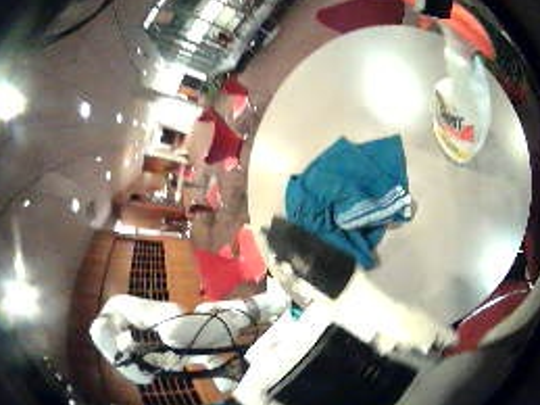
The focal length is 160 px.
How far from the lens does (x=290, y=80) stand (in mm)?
610

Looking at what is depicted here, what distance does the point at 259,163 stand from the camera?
2.292ft

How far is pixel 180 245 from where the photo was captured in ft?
12.791

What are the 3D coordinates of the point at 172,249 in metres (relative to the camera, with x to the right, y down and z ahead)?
(-2.546, 1.213, 3.655)

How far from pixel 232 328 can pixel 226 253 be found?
1247mm

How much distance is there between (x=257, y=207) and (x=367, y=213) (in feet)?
1.515

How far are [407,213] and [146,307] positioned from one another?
632 mm

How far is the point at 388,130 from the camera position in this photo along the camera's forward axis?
0.942 ft

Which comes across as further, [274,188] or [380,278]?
[274,188]

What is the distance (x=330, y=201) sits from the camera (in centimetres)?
34.9

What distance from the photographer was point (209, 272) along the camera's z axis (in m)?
1.152

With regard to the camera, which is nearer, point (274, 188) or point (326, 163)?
point (326, 163)

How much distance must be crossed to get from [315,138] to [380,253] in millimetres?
366

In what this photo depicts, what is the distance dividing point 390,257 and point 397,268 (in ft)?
0.084

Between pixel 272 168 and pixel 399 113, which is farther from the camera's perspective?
pixel 272 168

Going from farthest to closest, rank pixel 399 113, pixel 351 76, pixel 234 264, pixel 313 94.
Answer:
pixel 234 264
pixel 313 94
pixel 351 76
pixel 399 113

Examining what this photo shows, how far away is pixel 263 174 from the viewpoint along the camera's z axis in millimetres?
661

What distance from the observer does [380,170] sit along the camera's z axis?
0.292 meters

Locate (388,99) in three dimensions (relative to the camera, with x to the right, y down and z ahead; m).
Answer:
(0.289, -0.255, 0.282)

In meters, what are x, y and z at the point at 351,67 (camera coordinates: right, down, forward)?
(0.254, -0.430, 0.367)

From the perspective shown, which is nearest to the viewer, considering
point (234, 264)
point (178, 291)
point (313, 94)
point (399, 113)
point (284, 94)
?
point (399, 113)

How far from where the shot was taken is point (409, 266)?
226 mm

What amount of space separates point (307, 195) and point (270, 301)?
16.50 inches
